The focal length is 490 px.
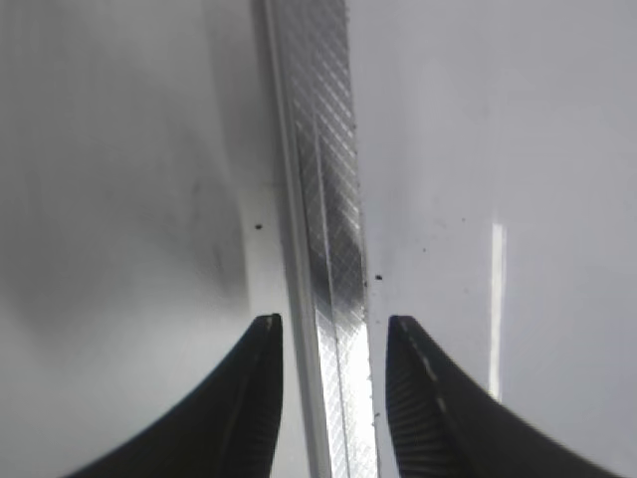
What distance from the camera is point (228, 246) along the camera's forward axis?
5.13 inches

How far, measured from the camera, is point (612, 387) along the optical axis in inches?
7.56

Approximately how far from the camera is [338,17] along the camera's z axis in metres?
0.12

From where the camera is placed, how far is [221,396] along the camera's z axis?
0.272ft

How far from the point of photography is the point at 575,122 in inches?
5.95

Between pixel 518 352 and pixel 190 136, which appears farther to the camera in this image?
pixel 518 352

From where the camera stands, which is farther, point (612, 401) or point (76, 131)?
point (612, 401)

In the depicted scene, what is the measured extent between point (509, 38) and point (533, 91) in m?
0.02

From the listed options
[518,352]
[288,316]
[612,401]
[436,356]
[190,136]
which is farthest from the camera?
[612,401]

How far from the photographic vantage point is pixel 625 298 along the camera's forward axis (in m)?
0.18

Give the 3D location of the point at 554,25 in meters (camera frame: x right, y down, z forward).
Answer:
(0.067, -0.056, 0.139)

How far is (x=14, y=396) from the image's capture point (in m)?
0.12

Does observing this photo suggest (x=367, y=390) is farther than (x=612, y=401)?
No

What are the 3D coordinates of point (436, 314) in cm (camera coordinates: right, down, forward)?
(3.7, 2.9, 15.4)

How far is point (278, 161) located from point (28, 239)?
6.2 cm

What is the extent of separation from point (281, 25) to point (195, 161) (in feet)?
0.13

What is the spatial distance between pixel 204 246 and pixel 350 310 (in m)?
0.05

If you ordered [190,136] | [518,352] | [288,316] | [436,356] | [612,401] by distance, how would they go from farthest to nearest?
[612,401] → [518,352] → [288,316] → [190,136] → [436,356]

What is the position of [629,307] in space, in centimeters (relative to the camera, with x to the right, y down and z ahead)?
(11.5, 3.1, 18.2)

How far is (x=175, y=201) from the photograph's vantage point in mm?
123

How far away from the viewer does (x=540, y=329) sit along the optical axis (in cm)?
17.0

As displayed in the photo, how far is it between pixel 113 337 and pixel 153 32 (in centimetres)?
7.6

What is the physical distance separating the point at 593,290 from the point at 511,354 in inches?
1.48
